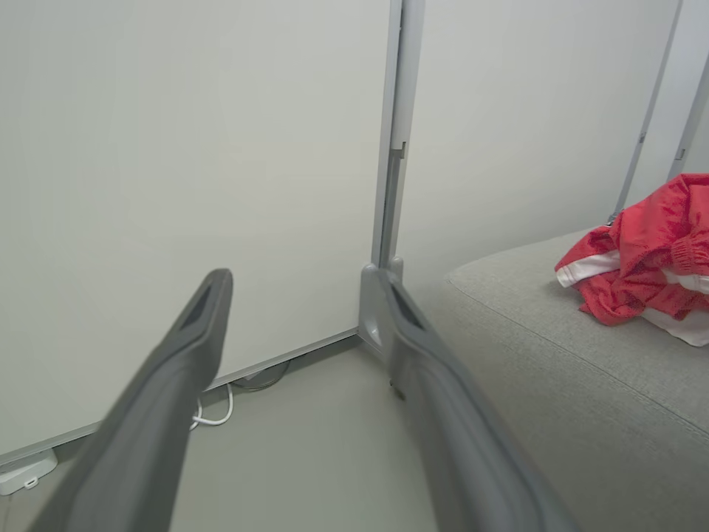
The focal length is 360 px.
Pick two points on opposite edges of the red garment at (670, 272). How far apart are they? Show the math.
Physical size ≈ 16.7 cm
Edges: (670, 180), (670, 332)
Apparent size = 332 - 180 = 152 px
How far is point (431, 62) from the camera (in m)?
0.699
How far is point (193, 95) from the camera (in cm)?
51.6
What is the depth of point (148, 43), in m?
0.466
